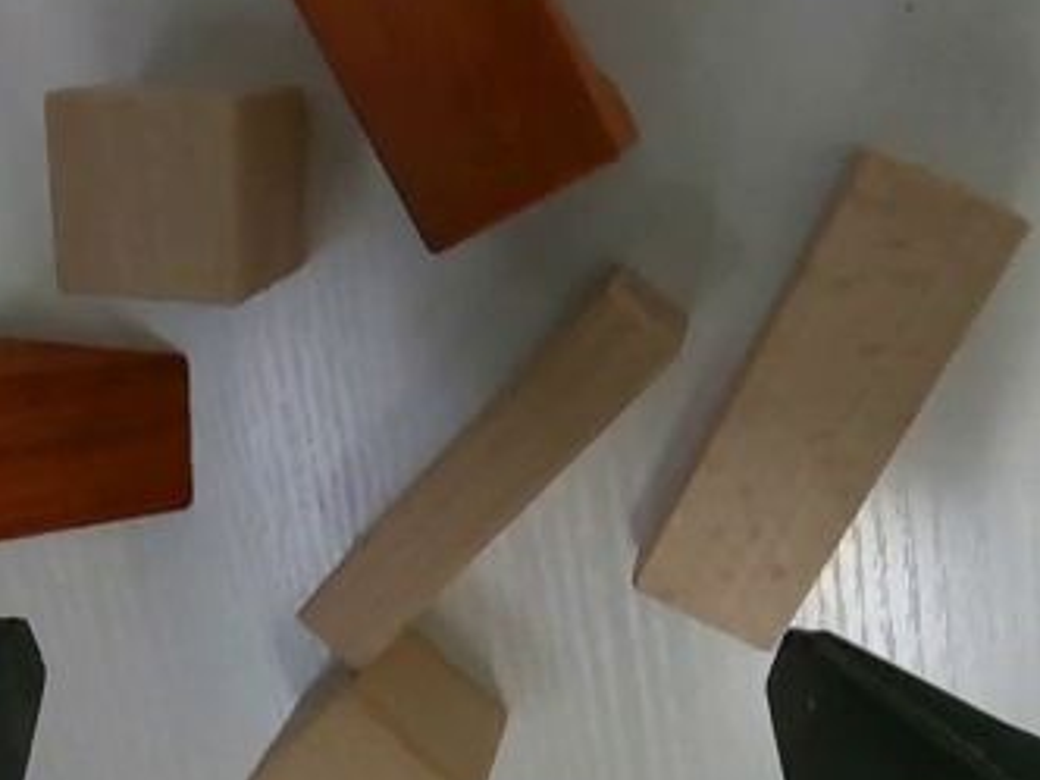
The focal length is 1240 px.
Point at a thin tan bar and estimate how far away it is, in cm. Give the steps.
Position in the image: (490, 465)
Opposite edges: (325, 640), (660, 298)
Size in pixels = sqrt((660 - 325)**2 + (640 - 298)**2) = 479 px
Real size ~ 7.8 cm
Depth = focal length * real size / size in pixels = 1240 * 7.8 / 479 = 20.2 cm
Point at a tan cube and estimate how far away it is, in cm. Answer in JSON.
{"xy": [176, 189], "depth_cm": 17.5}
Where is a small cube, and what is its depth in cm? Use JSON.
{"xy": [380, 759], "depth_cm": 20.2}
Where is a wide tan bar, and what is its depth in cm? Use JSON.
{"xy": [834, 396], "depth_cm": 17.8}
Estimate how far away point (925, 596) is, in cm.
19.9
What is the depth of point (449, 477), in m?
0.198
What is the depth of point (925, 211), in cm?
16.7
